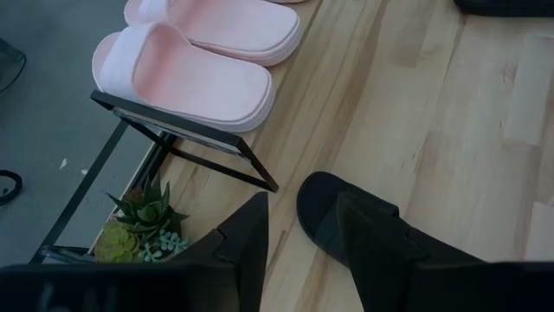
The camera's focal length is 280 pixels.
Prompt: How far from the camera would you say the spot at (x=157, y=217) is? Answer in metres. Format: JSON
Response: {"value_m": 0.358}

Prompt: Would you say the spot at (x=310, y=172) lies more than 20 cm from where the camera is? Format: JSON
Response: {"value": true}

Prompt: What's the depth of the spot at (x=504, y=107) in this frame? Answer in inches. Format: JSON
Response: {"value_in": 16.0}

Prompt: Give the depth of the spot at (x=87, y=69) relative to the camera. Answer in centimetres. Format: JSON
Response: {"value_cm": 186.1}

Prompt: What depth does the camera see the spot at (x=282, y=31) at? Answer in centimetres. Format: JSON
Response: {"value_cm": 30.7}

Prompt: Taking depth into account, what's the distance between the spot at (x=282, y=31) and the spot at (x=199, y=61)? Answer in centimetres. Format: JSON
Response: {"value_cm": 9.9}

